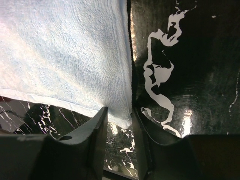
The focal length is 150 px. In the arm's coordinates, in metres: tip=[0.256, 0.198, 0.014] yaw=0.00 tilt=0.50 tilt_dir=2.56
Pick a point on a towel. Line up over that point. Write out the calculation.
Towel: at (64, 48)
Spot straight below the gripper: (120, 109)
Error right in the image ~ -0.055 m
Error up in the image ~ 0.057 m
Image right, in the arm's axes = (cos(yaw), sin(yaw)) = (cos(0.00), sin(0.00)) = (1.000, 0.000)
Image up, in the arm's axes = (-sin(yaw), cos(yaw)) = (0.000, 1.000)
Move = error right * image right + error up * image up = -0.055 * (1.000, 0.000) + 0.057 * (0.000, 1.000) = (-0.055, 0.057) m
New position = tip + move = (0.256, 0.198) + (-0.055, 0.057) = (0.201, 0.255) m
Length of the move = sqrt((-0.055)**2 + 0.057**2) = 0.079 m
Lined up to begin with (within 0.02 m)? 0.079 >= 0.02, so no
